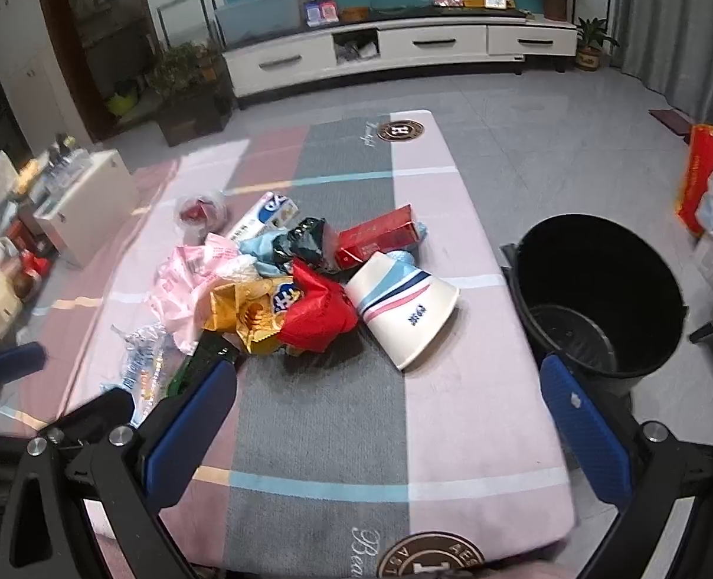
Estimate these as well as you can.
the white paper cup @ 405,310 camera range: 12.1 inches
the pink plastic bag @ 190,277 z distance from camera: 13.6 inches
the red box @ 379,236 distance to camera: 13.9 inches
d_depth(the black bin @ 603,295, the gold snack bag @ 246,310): 4.4 inches
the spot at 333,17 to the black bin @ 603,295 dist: 72.6 inches
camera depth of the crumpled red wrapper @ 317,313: 11.2 inches
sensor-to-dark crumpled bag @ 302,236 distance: 13.3 inches
